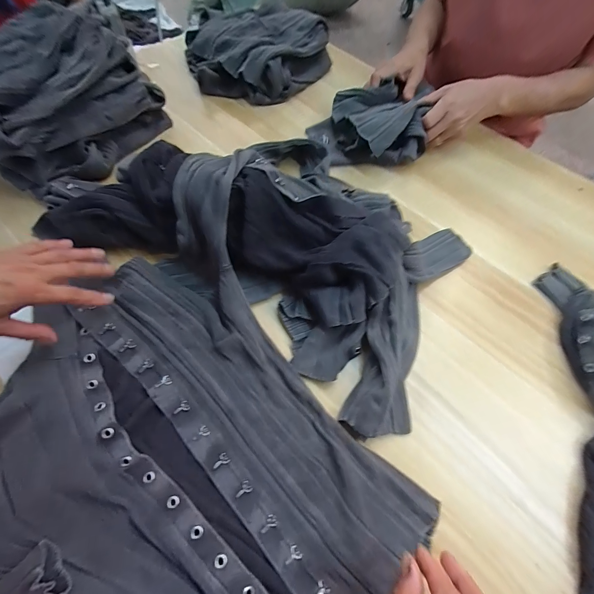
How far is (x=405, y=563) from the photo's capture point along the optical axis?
23.8cm

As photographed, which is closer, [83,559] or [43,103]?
[83,559]

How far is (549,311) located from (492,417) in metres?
0.19

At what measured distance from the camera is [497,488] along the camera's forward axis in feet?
1.08

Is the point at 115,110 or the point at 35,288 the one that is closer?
the point at 35,288

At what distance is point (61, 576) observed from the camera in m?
0.27

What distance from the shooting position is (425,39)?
2.012ft

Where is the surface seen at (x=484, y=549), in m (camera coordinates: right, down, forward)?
(0.193, 0.260, 0.308)

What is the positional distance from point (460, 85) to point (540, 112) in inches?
7.75

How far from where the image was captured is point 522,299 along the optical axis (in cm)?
44.4

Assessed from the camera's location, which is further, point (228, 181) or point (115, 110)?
point (115, 110)

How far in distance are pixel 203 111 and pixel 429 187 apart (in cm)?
47.3

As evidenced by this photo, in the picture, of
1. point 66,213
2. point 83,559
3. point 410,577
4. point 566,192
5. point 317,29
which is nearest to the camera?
point 410,577

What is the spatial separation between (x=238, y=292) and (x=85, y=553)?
0.30 m

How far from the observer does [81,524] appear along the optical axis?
0.29 meters

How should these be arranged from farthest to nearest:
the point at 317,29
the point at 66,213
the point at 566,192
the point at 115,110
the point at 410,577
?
1. the point at 317,29
2. the point at 566,192
3. the point at 115,110
4. the point at 66,213
5. the point at 410,577

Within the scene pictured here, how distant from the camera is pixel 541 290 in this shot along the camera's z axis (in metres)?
0.45

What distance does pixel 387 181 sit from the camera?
54.5 centimetres

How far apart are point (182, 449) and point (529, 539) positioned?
378mm

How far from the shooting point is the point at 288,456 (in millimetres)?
330

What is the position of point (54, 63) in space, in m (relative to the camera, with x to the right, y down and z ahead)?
(-0.355, -0.341, 0.439)

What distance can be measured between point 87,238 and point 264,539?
43.5 cm

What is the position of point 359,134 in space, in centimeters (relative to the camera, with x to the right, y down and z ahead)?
(10.9, -28.1, 51.9)
